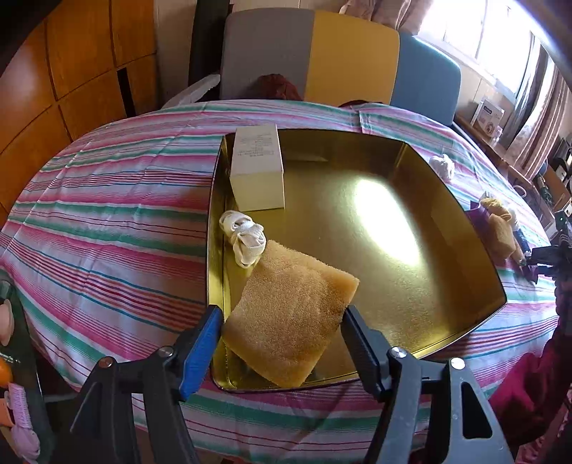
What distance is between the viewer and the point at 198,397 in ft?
0.43

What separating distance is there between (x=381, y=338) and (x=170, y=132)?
457mm

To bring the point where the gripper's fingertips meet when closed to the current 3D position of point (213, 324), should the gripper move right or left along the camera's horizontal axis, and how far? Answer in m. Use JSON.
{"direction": "left", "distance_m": 0.033}

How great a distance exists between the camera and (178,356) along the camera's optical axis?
0.07 meters

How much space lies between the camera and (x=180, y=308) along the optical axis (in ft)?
0.57

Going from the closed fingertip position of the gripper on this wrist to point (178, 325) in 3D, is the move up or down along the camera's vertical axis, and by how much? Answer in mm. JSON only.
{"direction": "down", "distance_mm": 30}

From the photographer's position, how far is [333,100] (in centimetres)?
76.3

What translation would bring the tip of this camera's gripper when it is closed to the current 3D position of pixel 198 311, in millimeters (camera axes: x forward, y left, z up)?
(42, 71, -18)

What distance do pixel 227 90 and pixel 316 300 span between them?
1.01 m

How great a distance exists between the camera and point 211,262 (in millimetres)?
146

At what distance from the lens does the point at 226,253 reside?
194 millimetres

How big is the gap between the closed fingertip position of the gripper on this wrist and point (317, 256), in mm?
89

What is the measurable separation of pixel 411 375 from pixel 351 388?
10.6 cm

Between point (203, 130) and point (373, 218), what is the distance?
0.33 meters

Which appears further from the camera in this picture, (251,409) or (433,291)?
(433,291)

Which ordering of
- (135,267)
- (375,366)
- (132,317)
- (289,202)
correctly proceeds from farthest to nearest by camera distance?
(289,202) > (135,267) > (132,317) > (375,366)

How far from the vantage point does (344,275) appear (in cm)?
11.5

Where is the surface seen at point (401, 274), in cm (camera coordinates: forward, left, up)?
(20.2, -12.4, -2.7)

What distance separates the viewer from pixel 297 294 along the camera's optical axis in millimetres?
112

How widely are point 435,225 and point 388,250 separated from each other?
95 mm

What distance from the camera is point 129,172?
27.8 centimetres

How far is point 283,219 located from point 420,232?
173 mm

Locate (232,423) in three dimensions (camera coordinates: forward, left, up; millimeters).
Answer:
(123, 37, -131)

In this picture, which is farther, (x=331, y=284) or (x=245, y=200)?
(x=245, y=200)

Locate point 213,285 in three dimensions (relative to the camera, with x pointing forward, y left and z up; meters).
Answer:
(0.140, 0.045, -0.025)

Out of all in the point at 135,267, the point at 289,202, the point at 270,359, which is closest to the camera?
the point at 270,359

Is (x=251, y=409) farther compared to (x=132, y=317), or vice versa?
(x=132, y=317)
